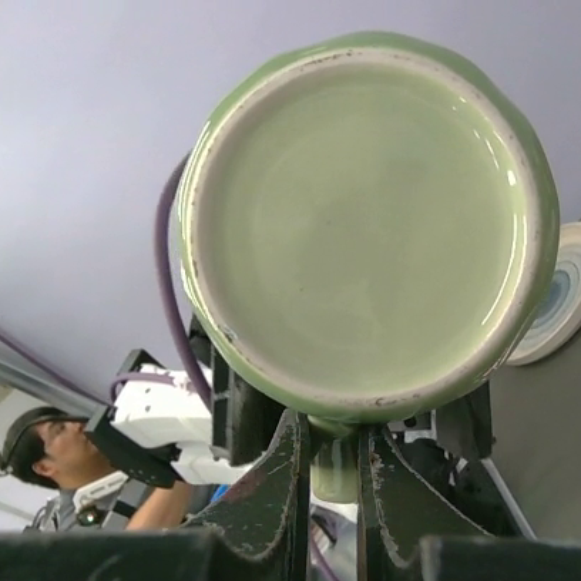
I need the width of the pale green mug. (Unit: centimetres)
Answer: ~7.5 centimeters
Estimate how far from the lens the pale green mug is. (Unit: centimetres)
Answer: ~10.9 centimeters
